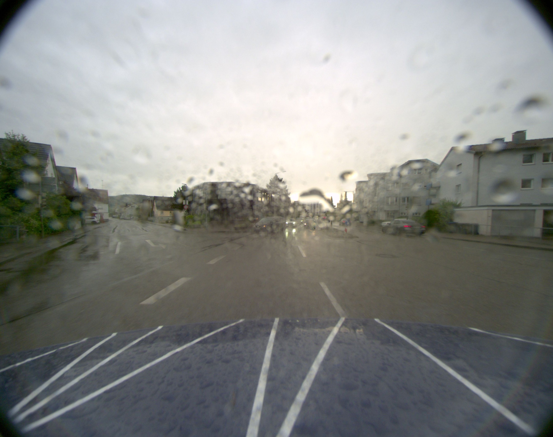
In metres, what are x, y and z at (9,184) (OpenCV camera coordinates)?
(-18.16, -2.45, 13.17)

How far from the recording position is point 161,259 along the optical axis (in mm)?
7822

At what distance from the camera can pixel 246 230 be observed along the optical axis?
892 inches

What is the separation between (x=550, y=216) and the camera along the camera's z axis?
16122 mm

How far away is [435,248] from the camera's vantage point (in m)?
10.2

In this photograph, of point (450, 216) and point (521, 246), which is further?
point (450, 216)

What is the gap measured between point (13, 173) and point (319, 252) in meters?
21.7

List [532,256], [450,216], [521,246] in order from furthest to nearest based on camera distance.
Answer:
[450,216]
[521,246]
[532,256]

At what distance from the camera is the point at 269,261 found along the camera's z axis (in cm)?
762

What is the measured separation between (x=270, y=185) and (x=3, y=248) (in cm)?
4545

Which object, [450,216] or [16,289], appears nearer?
[16,289]

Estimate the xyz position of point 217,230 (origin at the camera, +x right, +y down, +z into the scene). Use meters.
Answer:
(-6.88, 1.14, 22.12)

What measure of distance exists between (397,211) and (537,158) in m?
20.7

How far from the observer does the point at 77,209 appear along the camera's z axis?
863 inches

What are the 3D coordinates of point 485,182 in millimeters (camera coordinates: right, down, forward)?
(23312, -4235, 21814)

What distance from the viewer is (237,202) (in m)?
35.2

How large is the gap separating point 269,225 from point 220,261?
12202 mm

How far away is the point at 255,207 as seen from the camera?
40761 mm

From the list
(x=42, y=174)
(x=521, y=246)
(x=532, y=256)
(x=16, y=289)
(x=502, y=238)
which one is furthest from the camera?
(x=42, y=174)

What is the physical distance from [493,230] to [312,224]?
17287 millimetres

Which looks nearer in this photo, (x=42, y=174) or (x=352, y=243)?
(x=352, y=243)

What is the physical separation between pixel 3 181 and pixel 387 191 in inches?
1954

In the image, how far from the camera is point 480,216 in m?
16.0
